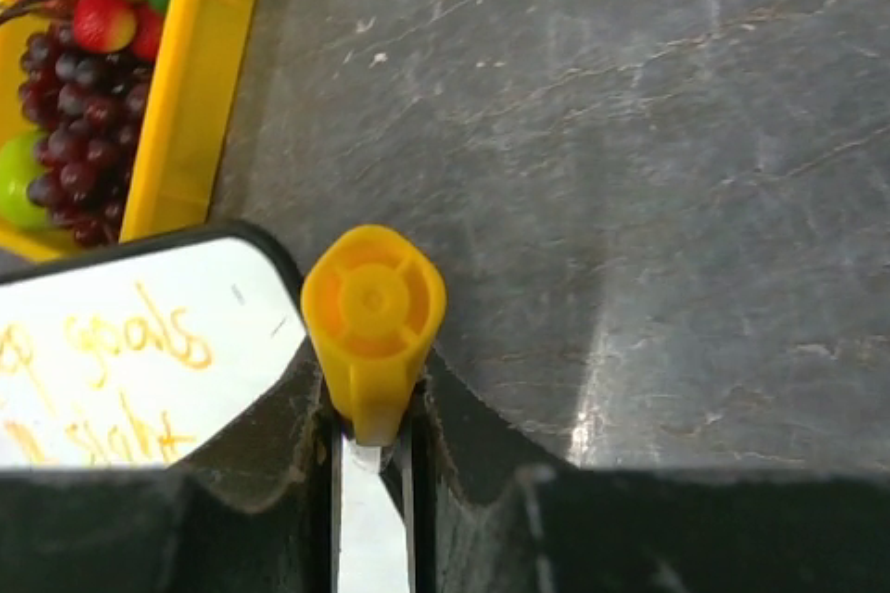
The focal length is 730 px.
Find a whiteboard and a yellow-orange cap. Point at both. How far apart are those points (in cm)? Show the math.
Whiteboard: at (119, 362), depth ≈ 30.0 cm
Yellow-orange cap: at (375, 293), depth ≈ 7.1 cm
Difference across the image ≈ 11.7 cm
Depth difference = 30.0 − 7.1 = 22.9 cm
Straight-line distance = √(difference across the image² + depth difference²) = √(11.7² + 22.9²) = 25.7 cm
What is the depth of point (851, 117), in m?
0.254
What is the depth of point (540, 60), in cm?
33.3
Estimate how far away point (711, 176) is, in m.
0.281
